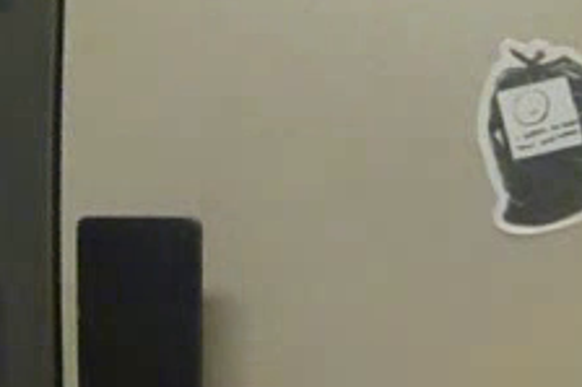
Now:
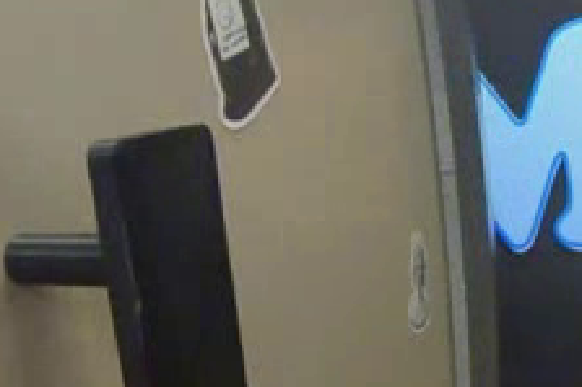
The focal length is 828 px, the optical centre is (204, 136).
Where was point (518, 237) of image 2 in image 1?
hidden
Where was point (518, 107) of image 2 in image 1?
hidden
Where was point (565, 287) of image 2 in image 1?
out of view
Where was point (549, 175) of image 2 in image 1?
hidden
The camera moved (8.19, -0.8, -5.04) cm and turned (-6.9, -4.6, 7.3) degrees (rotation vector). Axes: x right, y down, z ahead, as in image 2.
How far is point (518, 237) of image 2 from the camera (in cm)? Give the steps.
In image 1: hidden, so can't triangulate
Depth ≈ 91.6 cm
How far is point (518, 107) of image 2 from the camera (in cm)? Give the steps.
In image 1: hidden, so can't triangulate
Depth ≈ 92.5 cm
